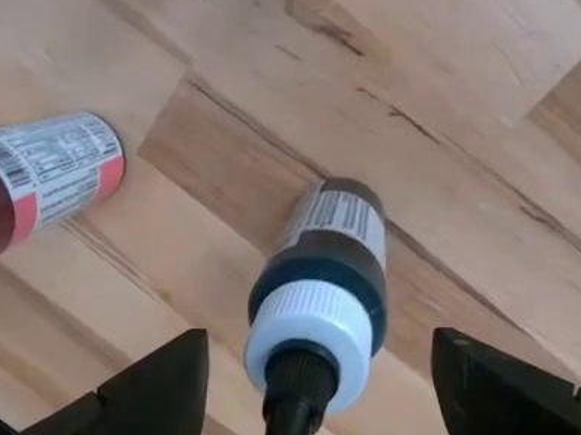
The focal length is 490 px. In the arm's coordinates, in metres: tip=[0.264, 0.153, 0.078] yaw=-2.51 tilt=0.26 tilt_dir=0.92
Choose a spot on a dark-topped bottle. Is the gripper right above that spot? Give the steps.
Dark-topped bottle: pixel (320, 305)
Going straight down, the gripper lands at: (326, 348)
Offset right in the picture: about -0.002 m
Offset up in the picture: about 0.011 m
Picture right, in the arm's axes = (cos(yaw), sin(yaw)) = (cos(-2.51), sin(-2.51)) = (-0.807, -0.590)
Picture up, in the arm's axes = (-sin(yaw), cos(yaw)) = (0.590, -0.807)
Move = offset right * picture right + offset up * picture up = -0.002 * (-0.807, -0.590) + 0.011 * (0.590, -0.807) = (0.008, -0.008) m
New position = tip + move = (0.264, 0.153) + (0.008, -0.008) = (0.272, 0.145) m
Distance to move = sqrt(0.008^2 + (-0.008)^2) = 0.011 m
Lined up (within 0.02 m)? 0.011 < 0.02, so yes
